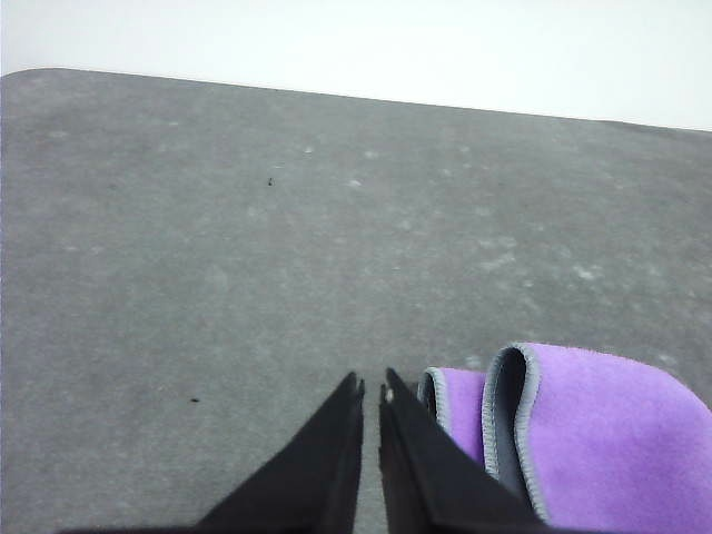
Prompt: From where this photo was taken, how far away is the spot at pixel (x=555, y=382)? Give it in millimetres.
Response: About 226 mm.

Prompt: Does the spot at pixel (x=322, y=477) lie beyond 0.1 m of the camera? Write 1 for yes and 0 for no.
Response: 0

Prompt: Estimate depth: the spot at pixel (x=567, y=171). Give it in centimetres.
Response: 56.0 cm from the camera.

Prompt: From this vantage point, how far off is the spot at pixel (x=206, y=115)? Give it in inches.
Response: 22.7 in.

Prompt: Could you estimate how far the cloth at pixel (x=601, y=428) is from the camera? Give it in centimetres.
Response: Maybe 23.4 cm.

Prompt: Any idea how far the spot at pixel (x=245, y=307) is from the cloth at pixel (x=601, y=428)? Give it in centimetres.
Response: Roughly 20.6 cm.

